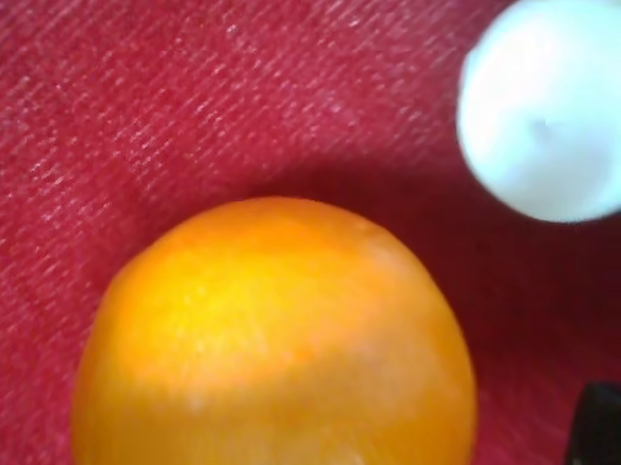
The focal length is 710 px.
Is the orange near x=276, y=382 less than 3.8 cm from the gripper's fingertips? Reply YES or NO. YES
